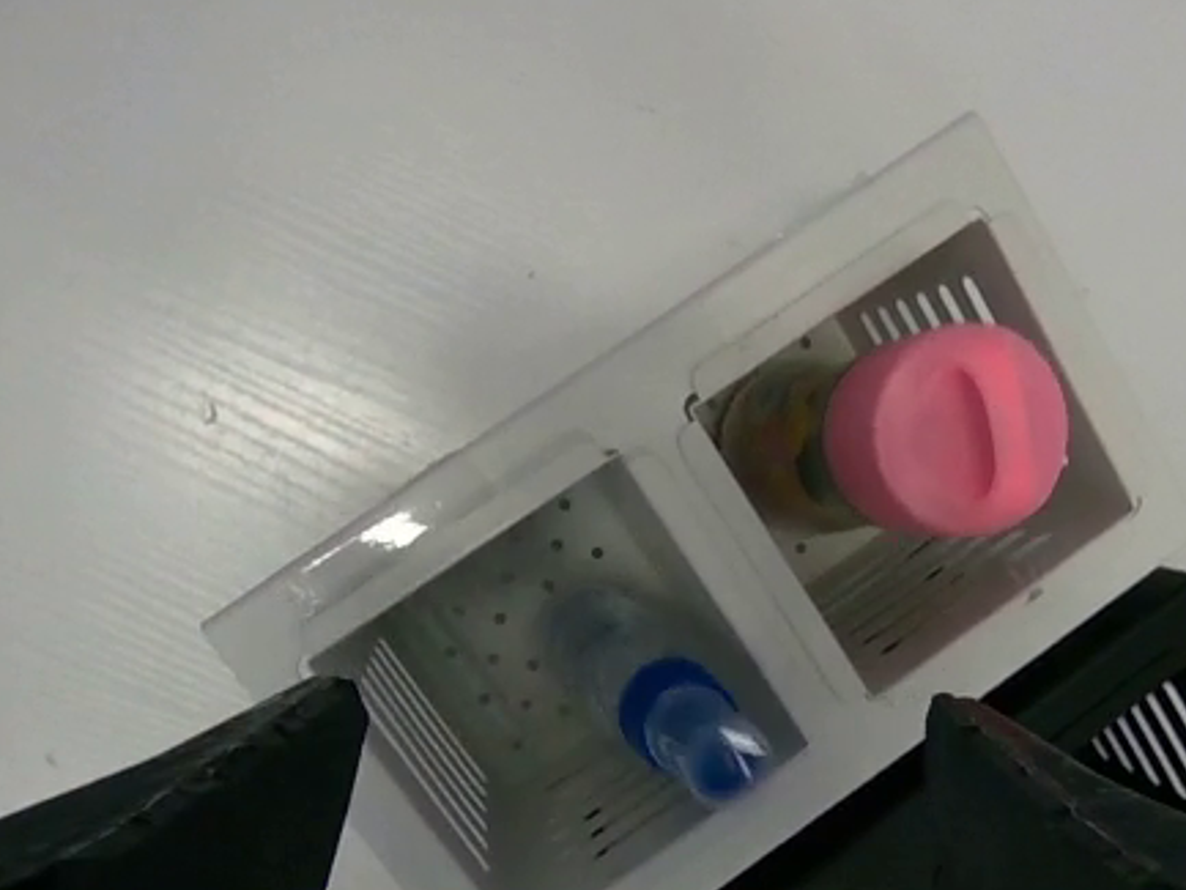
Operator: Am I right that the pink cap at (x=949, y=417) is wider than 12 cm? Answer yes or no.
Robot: no
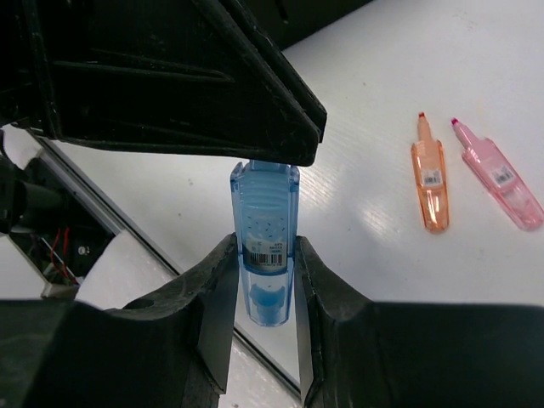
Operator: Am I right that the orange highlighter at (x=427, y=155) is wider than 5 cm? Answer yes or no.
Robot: no
